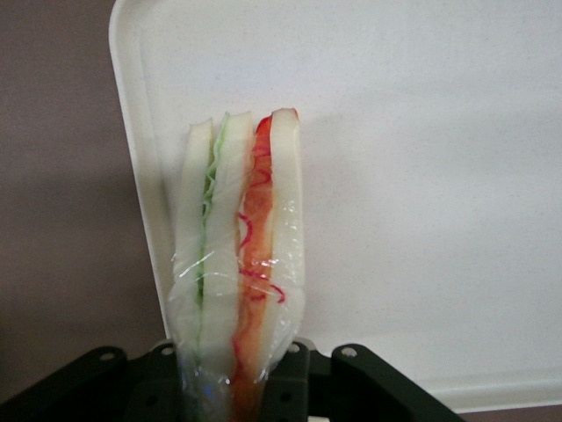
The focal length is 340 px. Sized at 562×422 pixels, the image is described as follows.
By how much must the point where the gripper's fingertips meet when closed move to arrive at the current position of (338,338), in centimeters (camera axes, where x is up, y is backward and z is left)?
(-2.6, -5.5, -4.8)

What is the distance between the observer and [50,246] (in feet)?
0.665

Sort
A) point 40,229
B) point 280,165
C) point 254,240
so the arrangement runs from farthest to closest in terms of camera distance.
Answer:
1. point 40,229
2. point 280,165
3. point 254,240

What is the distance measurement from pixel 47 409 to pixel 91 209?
13.2 centimetres

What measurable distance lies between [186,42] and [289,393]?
0.556ft

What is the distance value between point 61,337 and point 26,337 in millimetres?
21

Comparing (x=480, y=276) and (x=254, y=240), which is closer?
(x=254, y=240)

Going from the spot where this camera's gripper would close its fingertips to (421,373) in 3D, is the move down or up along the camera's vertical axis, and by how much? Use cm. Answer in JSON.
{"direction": "down", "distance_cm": 5.3}

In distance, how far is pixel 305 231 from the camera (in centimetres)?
20.1

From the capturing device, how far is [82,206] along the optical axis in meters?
0.197

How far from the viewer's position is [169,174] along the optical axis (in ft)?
0.628

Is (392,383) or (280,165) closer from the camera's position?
(392,383)

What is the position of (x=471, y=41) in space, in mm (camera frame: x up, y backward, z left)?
(91, -178, -99)

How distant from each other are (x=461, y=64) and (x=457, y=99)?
18mm

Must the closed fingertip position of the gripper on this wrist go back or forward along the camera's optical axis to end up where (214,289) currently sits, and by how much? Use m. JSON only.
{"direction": "back", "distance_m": 0.047}

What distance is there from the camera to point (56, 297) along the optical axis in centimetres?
21.1

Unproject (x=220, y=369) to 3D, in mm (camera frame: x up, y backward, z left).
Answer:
(-46, -102, 19)

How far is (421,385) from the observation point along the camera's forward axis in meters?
0.230

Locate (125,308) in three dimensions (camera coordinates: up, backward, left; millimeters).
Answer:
(-58, -213, 100)

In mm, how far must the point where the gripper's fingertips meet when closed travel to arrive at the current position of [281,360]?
56

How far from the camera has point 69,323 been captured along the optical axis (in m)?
0.215

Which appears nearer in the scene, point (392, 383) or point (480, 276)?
point (392, 383)

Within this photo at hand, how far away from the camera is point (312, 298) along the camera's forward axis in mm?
212

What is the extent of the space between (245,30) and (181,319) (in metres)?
0.144

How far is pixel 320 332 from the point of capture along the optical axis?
218mm

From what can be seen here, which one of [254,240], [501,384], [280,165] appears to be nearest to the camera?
[254,240]

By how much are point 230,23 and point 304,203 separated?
0.102 metres
